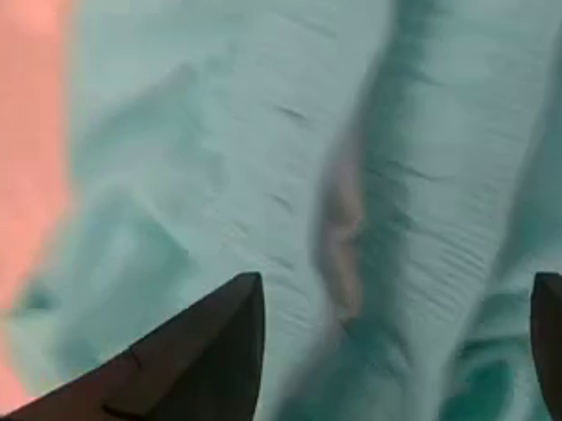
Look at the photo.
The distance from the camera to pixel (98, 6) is twenty-two centimetres.
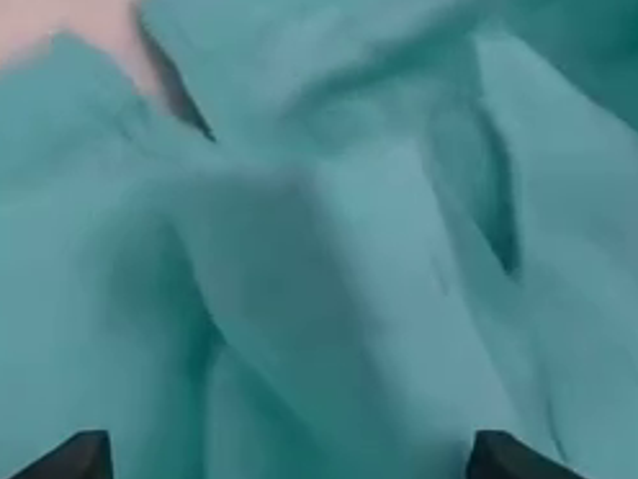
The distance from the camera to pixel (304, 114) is twenty-one centimetres.
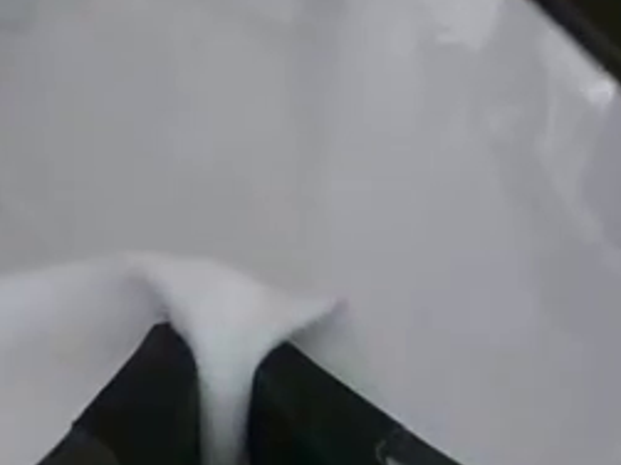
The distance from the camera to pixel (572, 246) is forty-three centimetres.
